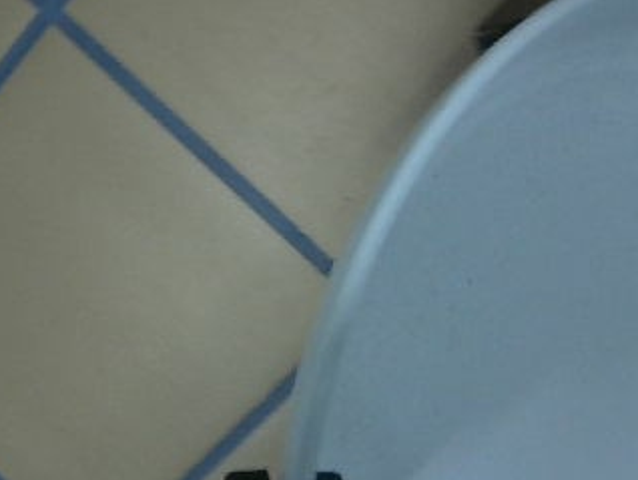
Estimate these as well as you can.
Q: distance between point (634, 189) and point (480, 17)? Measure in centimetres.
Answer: 26.1
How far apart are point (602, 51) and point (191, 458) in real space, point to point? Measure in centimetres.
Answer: 40.0
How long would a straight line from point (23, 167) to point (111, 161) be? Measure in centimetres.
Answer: 5.1
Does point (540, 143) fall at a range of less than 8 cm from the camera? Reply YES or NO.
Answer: NO
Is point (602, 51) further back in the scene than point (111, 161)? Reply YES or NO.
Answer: NO
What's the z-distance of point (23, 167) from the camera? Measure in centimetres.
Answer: 49.6
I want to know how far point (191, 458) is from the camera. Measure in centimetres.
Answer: 53.1
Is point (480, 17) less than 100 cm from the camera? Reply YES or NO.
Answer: YES
